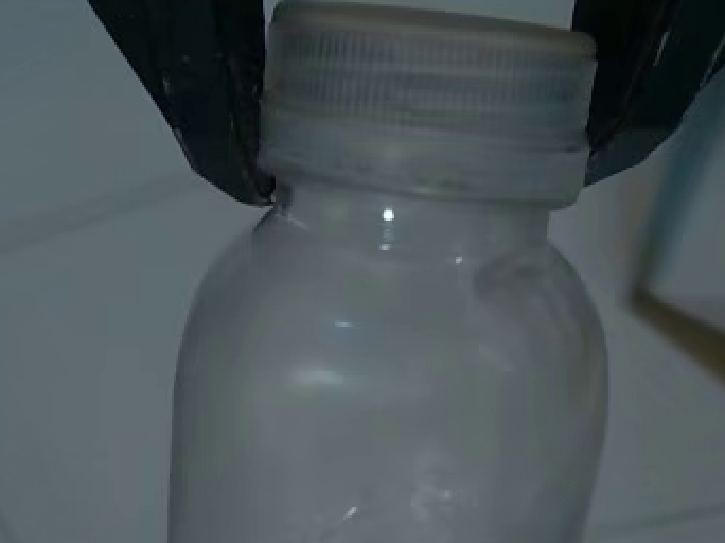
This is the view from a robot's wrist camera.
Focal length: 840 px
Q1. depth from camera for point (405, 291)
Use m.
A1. 0.089 m.

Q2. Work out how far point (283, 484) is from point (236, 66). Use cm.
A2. 4.8 cm.

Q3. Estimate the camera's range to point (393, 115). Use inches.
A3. 3.1 in.

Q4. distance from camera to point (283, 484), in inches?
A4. 3.8 in.

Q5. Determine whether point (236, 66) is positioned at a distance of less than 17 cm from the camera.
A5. Yes.

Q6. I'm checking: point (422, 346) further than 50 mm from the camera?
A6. Yes.

